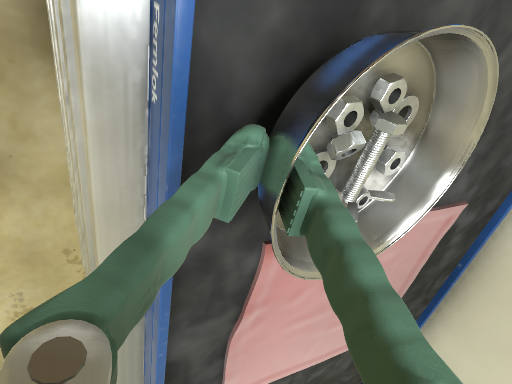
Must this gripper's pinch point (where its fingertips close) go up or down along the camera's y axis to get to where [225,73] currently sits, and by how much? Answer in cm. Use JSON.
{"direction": "up", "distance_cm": 4.4}

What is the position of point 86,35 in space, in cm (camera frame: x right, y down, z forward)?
(-8.1, -7.5, 17.2)

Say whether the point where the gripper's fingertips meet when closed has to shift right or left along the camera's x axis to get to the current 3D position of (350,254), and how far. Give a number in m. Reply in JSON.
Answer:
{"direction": "right", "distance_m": 0.023}

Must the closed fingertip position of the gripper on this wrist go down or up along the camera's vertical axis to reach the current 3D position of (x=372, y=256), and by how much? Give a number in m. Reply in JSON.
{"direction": "down", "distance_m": 0.037}

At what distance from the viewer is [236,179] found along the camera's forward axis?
13.6cm

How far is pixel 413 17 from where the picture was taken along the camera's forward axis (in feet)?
0.708

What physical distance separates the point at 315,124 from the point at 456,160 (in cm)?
14.2

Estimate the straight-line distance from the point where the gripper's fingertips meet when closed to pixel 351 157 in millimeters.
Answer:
62

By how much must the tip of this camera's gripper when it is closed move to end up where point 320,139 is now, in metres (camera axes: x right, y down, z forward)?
(0.027, -0.011, 0.012)

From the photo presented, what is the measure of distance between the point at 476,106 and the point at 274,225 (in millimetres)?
142

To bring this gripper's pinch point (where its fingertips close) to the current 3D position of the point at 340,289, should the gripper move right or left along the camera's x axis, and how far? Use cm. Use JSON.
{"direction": "right", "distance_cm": 2.0}

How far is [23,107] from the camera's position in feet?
3.332

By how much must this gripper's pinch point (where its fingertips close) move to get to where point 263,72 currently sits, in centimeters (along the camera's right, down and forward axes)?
(-0.2, -4.7, 1.5)

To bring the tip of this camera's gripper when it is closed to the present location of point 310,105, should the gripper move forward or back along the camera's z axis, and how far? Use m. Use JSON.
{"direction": "back", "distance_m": 0.029}

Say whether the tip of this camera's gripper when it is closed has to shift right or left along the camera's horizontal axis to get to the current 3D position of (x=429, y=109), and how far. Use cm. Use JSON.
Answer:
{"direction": "right", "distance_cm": 10.3}

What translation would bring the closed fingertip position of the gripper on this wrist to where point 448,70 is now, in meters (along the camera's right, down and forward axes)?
(0.100, -0.051, 0.022)

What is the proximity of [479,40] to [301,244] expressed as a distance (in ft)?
0.457

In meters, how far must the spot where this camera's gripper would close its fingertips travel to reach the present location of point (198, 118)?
0.045

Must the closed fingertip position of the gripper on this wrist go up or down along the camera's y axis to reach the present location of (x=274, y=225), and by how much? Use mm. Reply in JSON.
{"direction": "down", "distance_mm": 31}

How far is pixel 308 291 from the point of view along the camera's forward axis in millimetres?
355
